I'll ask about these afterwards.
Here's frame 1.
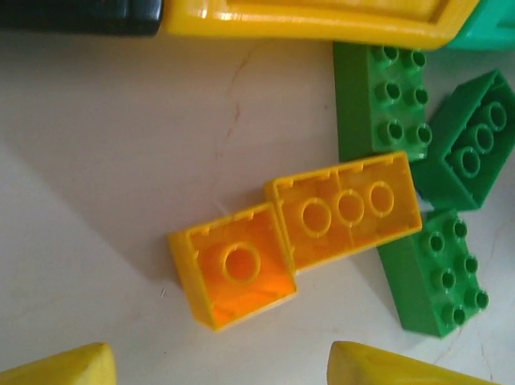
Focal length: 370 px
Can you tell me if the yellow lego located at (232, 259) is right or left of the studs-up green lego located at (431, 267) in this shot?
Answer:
Left.
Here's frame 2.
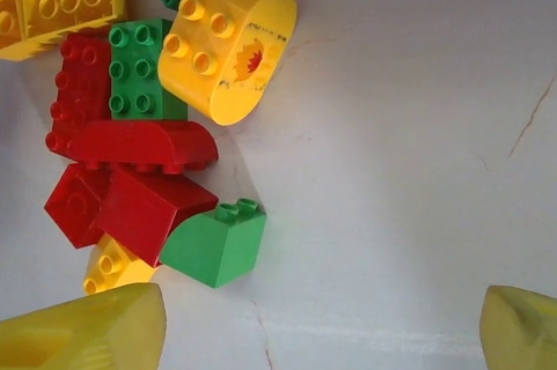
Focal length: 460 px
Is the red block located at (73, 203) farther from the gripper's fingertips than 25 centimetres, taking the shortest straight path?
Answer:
No.
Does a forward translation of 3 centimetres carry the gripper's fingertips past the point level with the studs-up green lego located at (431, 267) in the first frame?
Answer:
No.
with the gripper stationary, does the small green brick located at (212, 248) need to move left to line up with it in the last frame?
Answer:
No.
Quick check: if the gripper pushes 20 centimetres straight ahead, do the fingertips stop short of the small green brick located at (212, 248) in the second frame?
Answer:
No.
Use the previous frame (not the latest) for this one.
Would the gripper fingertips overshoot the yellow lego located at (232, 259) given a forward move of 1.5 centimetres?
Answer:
No.
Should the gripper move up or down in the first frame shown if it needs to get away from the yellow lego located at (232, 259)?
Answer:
Down.
